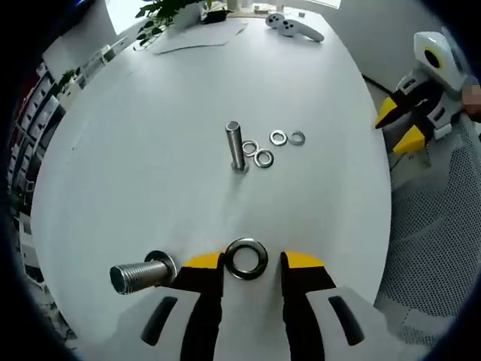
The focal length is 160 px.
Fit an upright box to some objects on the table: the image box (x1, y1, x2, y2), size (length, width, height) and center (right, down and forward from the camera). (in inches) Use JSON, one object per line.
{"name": "metal bolt", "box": [225, 121, 248, 173], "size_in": [0.5, 0.4, 2.4], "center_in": [-0.1, -0.9, 4.9]}

